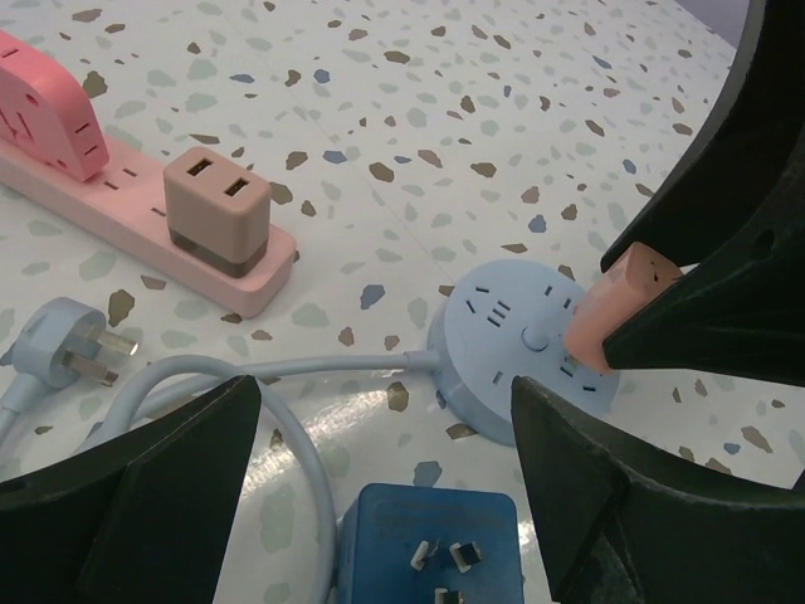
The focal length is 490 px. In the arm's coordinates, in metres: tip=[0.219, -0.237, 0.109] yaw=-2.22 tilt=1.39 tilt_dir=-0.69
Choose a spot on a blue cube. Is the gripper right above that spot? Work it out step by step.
Blue cube: pixel (428, 549)
Going straight down, the gripper lands at: (347, 465)
Error right in the picture ~ 0.024 m
Error up in the picture ~ -0.041 m
Picture right, in the arm's axes = (cos(yaw), sin(yaw)) = (cos(-2.22), sin(-2.22)) = (-0.605, -0.797)
Picture up, in the arm's axes = (-sin(yaw), cos(yaw)) = (0.797, -0.605)
Move = error right * picture right + error up * picture up = 0.024 * (-0.605, -0.797) + (-0.041) * (0.797, -0.605) = (-0.047, 0.006) m
Target = tip + move = (0.219, -0.237) + (-0.047, 0.006) = (0.172, -0.231) m
Length of the move = sqrt((-0.047)**2 + 0.006**2) = 0.047 m
Lined up (within 0.02 m)? 0.047 >= 0.02, so no
